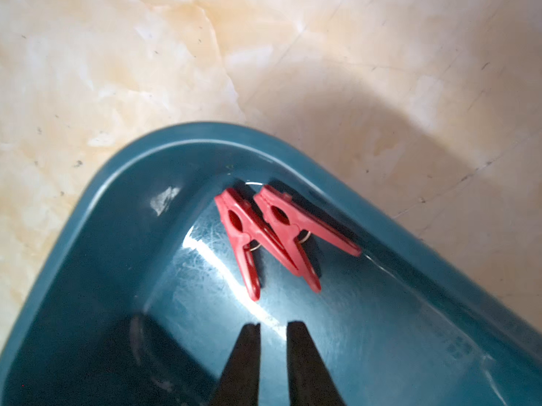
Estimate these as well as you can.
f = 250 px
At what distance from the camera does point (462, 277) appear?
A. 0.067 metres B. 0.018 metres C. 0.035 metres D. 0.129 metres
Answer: A
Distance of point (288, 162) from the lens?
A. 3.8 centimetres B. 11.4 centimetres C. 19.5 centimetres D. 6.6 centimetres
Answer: D
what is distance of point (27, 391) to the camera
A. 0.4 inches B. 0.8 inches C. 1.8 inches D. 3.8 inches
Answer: D
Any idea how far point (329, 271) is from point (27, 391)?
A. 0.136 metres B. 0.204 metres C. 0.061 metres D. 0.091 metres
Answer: A
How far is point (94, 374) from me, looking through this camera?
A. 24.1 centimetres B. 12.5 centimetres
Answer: B
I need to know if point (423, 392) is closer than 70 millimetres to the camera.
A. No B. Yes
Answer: A
